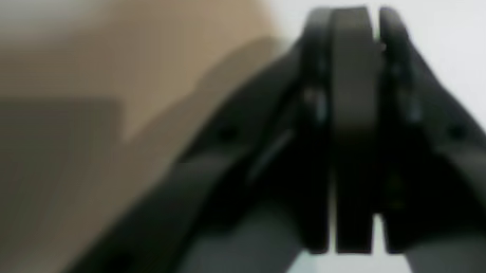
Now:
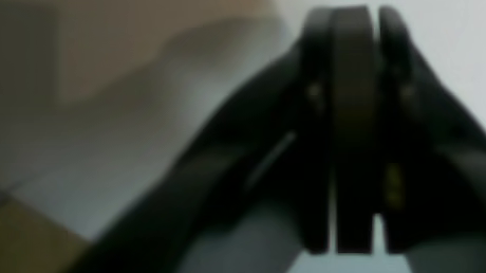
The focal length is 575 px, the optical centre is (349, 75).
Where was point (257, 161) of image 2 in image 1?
on the gripper
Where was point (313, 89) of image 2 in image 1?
on the gripper
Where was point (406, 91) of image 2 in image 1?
on the gripper
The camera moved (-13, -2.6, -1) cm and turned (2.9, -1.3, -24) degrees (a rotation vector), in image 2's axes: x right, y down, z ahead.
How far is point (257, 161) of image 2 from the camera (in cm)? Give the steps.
Match in image 1: it moves with the camera, so can't triangulate
Depth ≈ 7.9 cm
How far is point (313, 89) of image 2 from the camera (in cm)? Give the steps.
Match in image 1: it moves with the camera, so can't triangulate
Depth ≈ 9.4 cm
